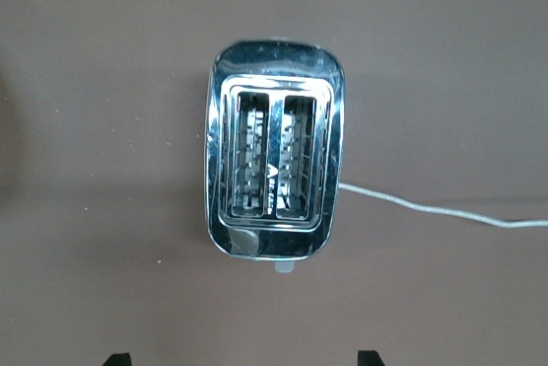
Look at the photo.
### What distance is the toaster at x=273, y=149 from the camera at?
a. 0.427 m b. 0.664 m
a

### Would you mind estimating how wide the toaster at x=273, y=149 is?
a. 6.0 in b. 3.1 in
a

